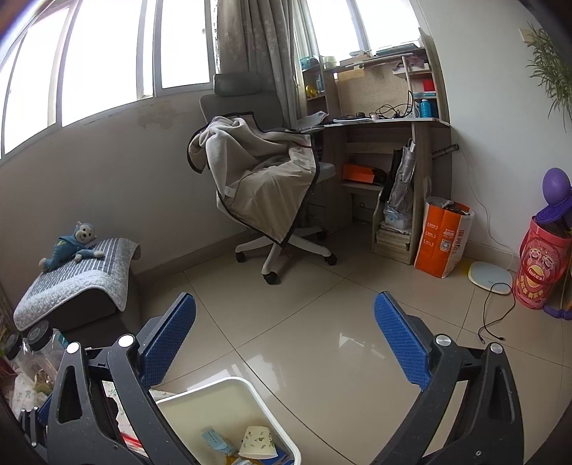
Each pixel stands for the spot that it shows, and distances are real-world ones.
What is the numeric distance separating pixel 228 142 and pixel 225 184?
0.18 metres

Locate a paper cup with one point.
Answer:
(258,443)

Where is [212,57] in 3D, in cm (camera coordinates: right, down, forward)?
(-48.3, -115.1, 103.2)

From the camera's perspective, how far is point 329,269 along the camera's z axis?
1.09m

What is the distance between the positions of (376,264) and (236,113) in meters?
1.05

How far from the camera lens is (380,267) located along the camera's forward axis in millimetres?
1041

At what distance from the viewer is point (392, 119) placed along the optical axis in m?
0.79

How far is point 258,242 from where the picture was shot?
1.27 m

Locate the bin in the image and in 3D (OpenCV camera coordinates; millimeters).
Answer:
(228, 388), at (-106, 282, 322)

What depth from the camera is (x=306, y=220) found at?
1.53m

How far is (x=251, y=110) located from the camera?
1.15m

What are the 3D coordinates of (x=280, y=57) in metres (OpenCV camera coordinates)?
(-0.038, -1.126, 1.077)

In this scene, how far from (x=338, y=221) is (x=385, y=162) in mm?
517

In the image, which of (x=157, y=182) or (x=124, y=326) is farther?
(x=157, y=182)

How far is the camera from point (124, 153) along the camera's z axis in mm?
903

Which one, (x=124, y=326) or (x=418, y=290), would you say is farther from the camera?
(x=418, y=290)

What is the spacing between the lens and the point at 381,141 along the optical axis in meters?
1.18

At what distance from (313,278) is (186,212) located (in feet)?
2.69
